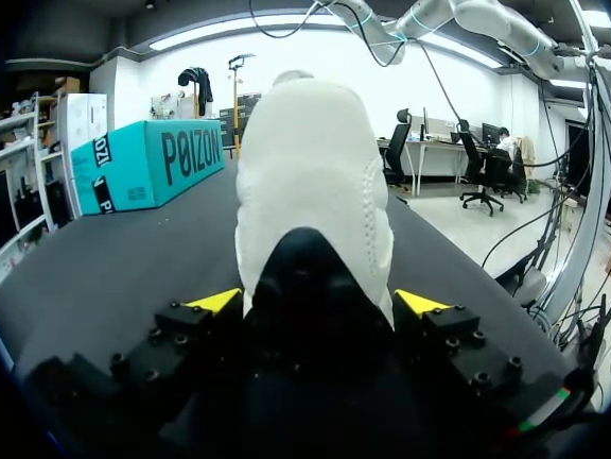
<question>How far does the spot at pixel 205,176 lie from the point of view of this shot, in centimeters?</question>
<answer>54.3 cm</answer>
<question>Depth of the spot at pixel 292,99 from the viewer, in centimeters?</question>
<answer>6.0 cm</answer>
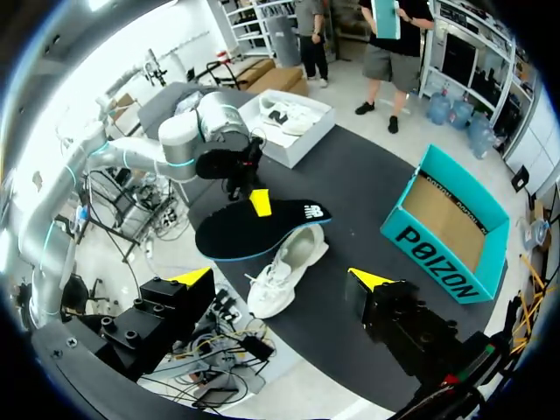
<question>How far does the spot at pixel 304,224 lie from the point of view of this shot, in centimeters?</question>
<answer>29.7 cm</answer>
<question>Depth of the spot at pixel 166,87 from the viewer, in centimeters?</question>
<answer>188.3 cm</answer>
